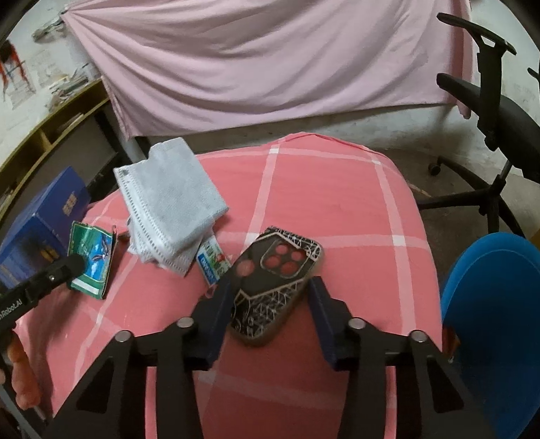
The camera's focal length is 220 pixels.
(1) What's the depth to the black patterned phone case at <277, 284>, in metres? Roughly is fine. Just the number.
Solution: 0.11
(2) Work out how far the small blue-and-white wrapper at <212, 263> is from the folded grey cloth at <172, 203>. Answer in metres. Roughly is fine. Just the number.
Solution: 0.05
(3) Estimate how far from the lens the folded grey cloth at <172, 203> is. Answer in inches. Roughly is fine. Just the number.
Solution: 5
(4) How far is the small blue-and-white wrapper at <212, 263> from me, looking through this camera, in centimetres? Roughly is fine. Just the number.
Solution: 14
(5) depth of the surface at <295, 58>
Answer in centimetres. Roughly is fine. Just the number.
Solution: 66
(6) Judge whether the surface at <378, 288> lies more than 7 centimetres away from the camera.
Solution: Yes.
